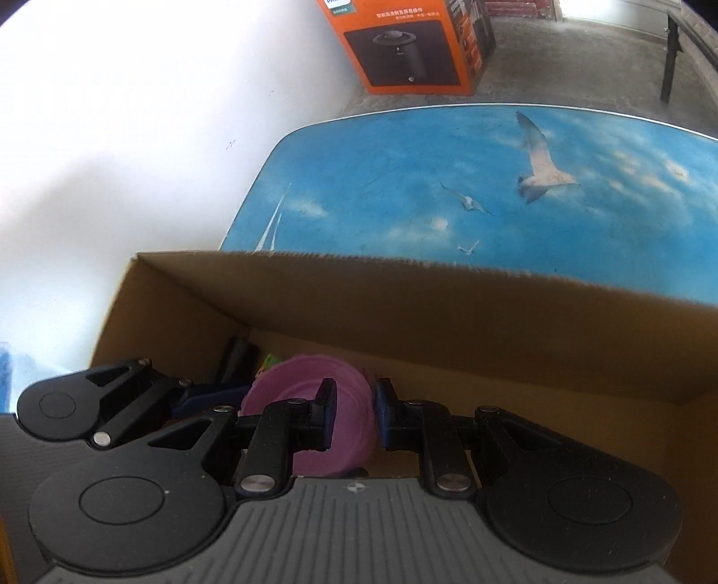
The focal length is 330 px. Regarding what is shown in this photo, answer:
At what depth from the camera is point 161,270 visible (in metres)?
0.166

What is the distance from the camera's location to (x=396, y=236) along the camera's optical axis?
227 mm

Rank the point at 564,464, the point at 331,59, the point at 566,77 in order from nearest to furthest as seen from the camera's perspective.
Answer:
1. the point at 564,464
2. the point at 566,77
3. the point at 331,59

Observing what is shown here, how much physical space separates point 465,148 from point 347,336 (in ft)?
0.579

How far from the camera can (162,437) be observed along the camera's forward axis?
2.64 inches

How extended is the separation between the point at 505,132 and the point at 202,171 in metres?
0.746

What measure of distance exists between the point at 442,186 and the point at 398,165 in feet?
0.153

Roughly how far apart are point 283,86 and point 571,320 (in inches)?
42.08

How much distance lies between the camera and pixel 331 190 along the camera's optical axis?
273mm

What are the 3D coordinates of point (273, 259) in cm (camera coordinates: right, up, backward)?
(-2.8, 1.6, -11.0)

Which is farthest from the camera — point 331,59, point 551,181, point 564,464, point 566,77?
point 331,59

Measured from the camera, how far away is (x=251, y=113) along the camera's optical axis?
797 millimetres

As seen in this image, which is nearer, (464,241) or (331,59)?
(464,241)

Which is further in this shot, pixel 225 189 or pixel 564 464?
pixel 225 189

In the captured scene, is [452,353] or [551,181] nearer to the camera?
[452,353]

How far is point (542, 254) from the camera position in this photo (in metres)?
0.179

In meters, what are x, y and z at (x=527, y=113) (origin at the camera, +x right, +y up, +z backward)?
(0.145, 0.162, -0.222)

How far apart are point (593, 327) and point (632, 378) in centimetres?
5.6

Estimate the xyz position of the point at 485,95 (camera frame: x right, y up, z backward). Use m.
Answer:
(0.415, 0.680, -0.871)

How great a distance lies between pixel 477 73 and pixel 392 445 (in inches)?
47.11

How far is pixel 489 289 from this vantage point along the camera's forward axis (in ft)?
0.269

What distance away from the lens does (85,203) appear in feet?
1.644

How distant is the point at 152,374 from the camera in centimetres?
14.6
